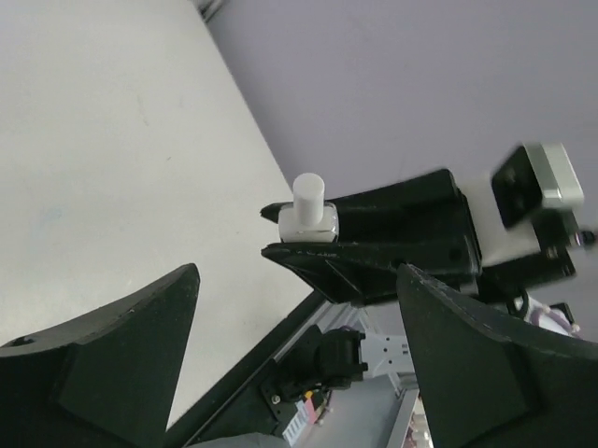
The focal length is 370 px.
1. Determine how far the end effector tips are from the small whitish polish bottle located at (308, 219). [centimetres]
5.7 cm.
